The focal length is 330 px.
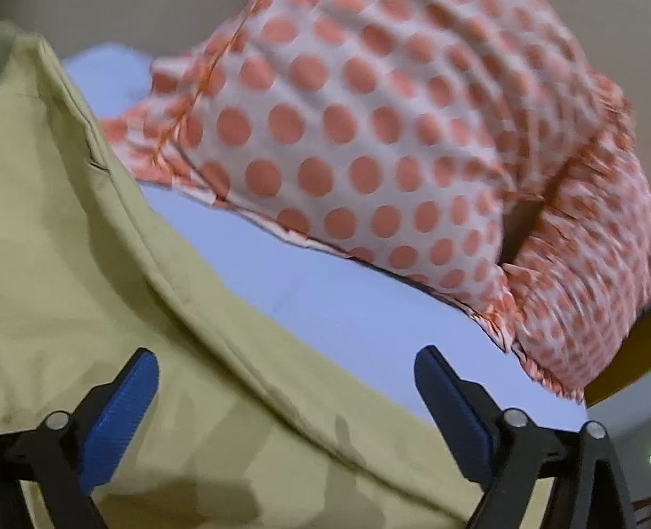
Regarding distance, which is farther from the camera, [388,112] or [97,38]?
[97,38]

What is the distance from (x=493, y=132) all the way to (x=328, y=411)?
303mm

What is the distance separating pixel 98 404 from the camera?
0.067 m

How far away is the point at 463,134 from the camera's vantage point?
26.9 centimetres

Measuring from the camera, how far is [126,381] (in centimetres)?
8.0

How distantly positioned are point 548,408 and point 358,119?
0.529 m

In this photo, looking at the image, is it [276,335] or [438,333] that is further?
[438,333]

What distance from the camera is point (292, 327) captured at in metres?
0.213

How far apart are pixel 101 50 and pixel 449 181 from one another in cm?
41.0

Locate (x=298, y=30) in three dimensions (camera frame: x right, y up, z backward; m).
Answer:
(-0.015, 0.179, -0.204)

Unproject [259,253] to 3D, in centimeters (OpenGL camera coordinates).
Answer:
(-4.8, 0.8, -23.3)

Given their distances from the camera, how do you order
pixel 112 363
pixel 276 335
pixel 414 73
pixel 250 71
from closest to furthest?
pixel 112 363, pixel 276 335, pixel 250 71, pixel 414 73

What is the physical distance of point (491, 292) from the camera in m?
0.366

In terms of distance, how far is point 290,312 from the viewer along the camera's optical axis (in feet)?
0.720

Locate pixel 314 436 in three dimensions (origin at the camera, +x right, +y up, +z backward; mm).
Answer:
(-4, -89, -154)

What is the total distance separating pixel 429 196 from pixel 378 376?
0.514ft

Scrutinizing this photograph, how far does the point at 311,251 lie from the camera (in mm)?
266

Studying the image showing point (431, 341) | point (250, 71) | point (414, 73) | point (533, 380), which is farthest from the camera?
point (533, 380)

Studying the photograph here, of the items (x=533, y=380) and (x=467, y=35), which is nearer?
(x=467, y=35)

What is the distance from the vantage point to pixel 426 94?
0.803 ft

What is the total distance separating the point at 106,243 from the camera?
144 mm

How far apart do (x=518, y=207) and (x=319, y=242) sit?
363 mm

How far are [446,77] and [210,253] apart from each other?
249 mm
